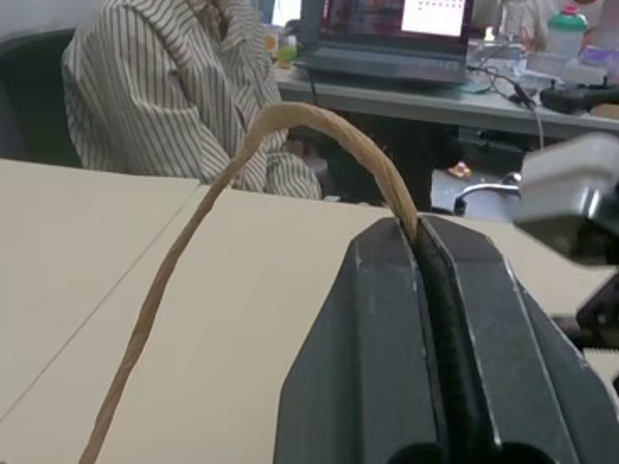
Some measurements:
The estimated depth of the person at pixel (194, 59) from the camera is 91.9 cm.
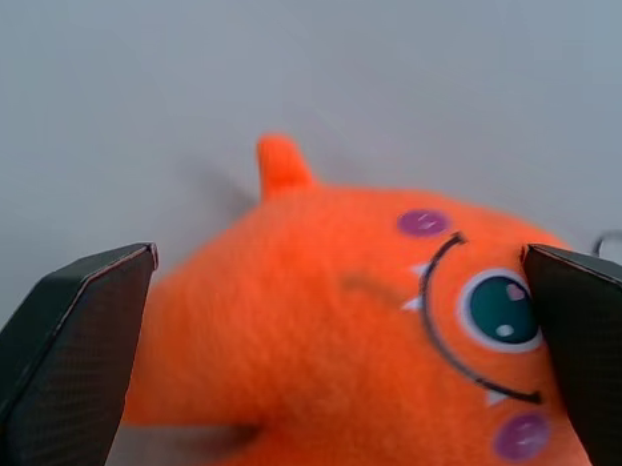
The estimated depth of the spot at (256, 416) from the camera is 9.5 cm.
